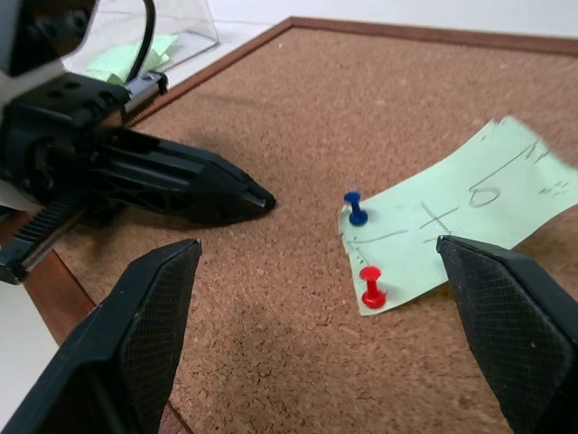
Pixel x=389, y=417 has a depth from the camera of 96 mm.
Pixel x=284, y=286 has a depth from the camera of 132 mm.
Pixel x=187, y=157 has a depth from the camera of 154 mm.
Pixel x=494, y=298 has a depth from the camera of 74 mm.
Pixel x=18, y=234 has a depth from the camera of 135 mm.
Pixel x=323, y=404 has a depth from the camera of 101 mm.
